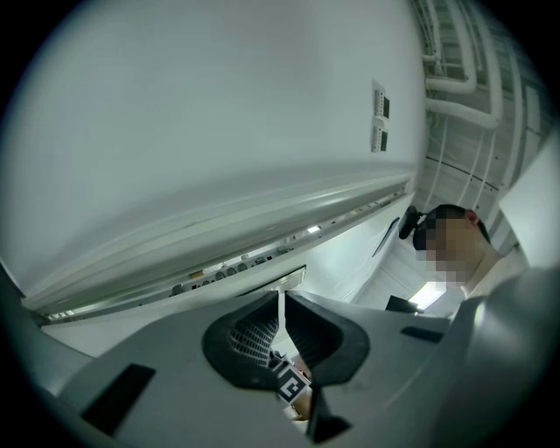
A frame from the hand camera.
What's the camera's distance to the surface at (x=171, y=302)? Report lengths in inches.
7.2 inches
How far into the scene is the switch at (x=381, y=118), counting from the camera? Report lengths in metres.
0.297 metres
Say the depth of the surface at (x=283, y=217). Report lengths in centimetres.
26.7 centimetres
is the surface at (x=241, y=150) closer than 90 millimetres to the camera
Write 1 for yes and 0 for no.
0
